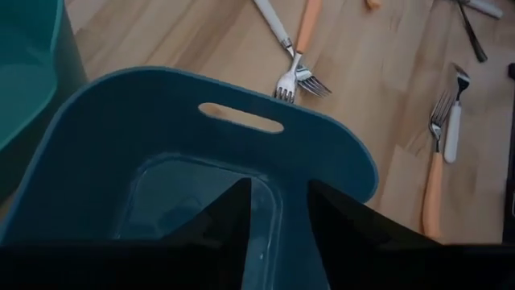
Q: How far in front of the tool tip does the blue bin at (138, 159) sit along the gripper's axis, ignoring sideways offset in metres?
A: Roughly 0.112 metres.
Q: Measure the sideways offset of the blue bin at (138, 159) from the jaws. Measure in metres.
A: Around 0.115 metres to the left.
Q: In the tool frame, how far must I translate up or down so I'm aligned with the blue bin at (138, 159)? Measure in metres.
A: It's 0.032 metres down.
